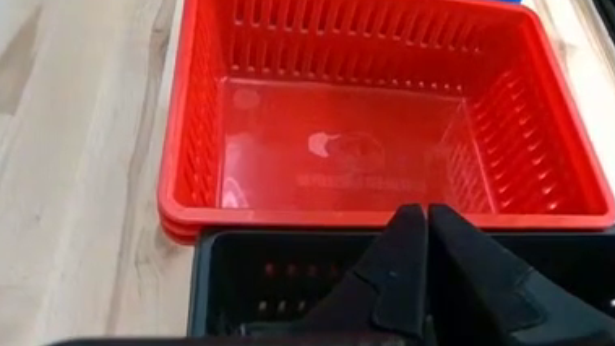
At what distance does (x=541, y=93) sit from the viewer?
22.1 cm

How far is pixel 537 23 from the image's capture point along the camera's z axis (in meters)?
0.227

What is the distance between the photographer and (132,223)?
1.250 feet

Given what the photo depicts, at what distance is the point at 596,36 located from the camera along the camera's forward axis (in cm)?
58.9

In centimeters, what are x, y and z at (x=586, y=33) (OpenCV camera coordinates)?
(33.7, -16.8, 58.8)

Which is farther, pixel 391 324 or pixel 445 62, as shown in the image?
pixel 445 62

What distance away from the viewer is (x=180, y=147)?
169 millimetres

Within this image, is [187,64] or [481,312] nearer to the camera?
[481,312]

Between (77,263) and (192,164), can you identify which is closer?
(192,164)

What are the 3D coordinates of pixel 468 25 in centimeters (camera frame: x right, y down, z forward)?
(7.5, -6.9, 23.4)

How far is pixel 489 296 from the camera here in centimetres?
6.6

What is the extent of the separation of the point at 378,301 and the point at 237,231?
0.336ft

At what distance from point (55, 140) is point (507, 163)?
0.320m

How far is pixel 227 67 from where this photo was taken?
24.8 centimetres

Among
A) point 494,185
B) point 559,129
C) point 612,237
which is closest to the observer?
point 612,237

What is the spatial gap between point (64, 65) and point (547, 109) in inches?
14.76

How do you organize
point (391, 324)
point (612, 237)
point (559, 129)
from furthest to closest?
point (559, 129), point (612, 237), point (391, 324)

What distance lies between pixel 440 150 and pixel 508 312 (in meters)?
0.203

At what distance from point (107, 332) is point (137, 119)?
16.0 cm

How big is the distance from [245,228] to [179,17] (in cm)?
37.4

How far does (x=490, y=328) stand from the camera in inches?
2.45

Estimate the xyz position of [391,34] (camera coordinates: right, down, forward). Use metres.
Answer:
(0.039, -0.064, 0.238)

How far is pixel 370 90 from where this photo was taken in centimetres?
26.5
